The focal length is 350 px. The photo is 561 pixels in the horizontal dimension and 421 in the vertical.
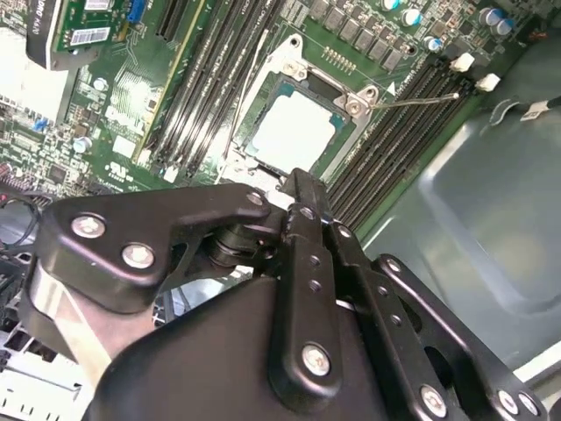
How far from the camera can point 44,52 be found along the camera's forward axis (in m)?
0.148

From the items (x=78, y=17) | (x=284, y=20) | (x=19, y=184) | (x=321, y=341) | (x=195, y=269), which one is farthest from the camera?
(x=19, y=184)

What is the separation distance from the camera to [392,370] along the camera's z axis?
0.230 ft

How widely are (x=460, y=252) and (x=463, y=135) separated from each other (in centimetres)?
9.0

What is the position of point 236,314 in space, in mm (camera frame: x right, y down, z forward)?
(-9, 22, 72)

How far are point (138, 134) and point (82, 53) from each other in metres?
0.069

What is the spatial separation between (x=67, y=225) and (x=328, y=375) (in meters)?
0.056

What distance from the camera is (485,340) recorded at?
0.145m

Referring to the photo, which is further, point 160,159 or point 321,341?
point 160,159

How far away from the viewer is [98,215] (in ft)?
0.241

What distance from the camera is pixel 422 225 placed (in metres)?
0.222

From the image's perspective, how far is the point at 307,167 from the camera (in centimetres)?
23.9

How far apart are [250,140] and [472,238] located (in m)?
0.145

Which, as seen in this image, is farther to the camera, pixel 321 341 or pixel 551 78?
pixel 551 78

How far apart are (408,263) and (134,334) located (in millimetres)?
186

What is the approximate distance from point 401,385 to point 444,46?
0.676 feet

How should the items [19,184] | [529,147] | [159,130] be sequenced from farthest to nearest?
[19,184]
[159,130]
[529,147]

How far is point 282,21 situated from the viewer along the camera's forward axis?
20.2 centimetres

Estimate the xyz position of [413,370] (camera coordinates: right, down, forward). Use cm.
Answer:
(2.8, 3.3, 7.1)

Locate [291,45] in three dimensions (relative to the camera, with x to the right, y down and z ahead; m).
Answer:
(0.007, -0.099, 0.208)

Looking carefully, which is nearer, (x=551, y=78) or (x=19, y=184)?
(x=551, y=78)

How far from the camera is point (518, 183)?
17.3cm

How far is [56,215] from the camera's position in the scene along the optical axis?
0.221ft
